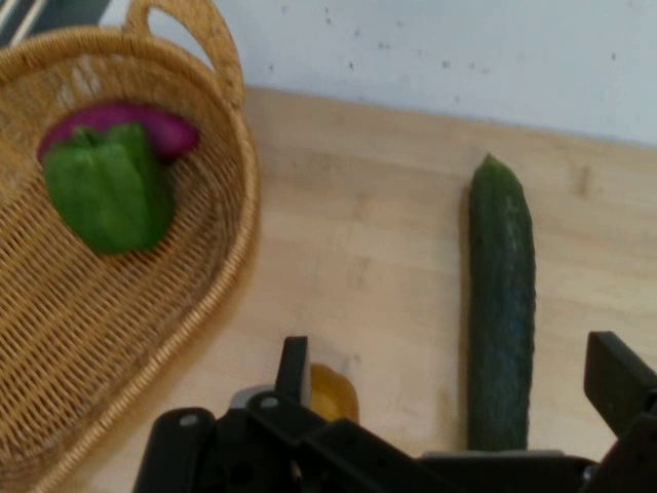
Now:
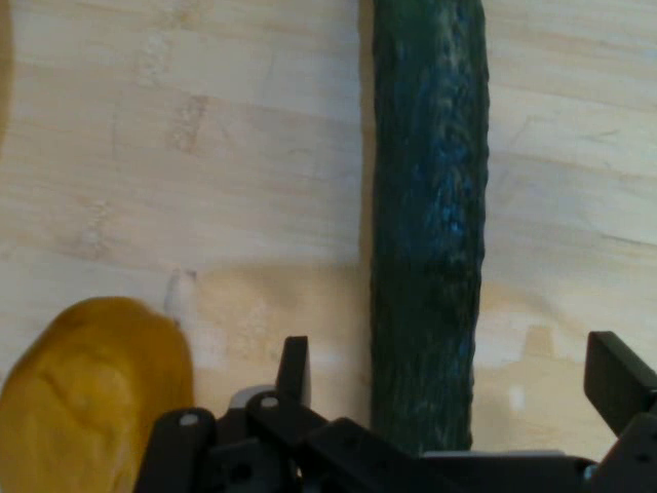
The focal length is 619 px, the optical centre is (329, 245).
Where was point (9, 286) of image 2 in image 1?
[251, 359]
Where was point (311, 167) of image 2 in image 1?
[429, 299]
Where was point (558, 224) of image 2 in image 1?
[580, 339]
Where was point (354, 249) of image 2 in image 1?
[455, 347]
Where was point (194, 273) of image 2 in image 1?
[359, 358]
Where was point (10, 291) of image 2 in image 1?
[252, 362]
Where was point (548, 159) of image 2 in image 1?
[572, 301]
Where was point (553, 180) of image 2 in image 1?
[576, 313]
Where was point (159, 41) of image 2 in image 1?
[344, 227]
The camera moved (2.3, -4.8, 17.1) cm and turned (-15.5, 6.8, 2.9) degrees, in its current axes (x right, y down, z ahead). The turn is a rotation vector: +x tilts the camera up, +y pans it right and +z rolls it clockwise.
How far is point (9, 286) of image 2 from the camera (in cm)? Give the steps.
Match in image 1: (251, 359)
Lens distortion: small
Without the rotation = (251, 359) rotated by (15.5, -6.8, -2.9) degrees = (178, 196)
Shift in x = 178 - 9 = 169 px
Pixels from centre = 178 - 329 = -151 px
Depth = (focal length * move right - pixels from centre * move ahead) / shift = (619 * 2.3 - (-151) * 17.1) / 169 = (1423.7 - (-2582.1)) / 169 = 4005.8 / 169 = 23.7 cm
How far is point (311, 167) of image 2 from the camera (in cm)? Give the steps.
Match in image 1: (429, 299)
Lens distortion: small
Without the rotation = (429, 299) rotated by (15.5, -6.8, -2.9) degrees = (353, 127)
Shift in x = 353 - 311 = 42 px
Pixels from centre = 353 - 329 = 24 px
Depth = (focal length * move right - pixels from centre * move ahead) / shift = (619 * 2.3 - 24 * 17.1) / 42 = (1423.7 - 410.4) / 42 = 1013.3 / 42 = 24.1 cm
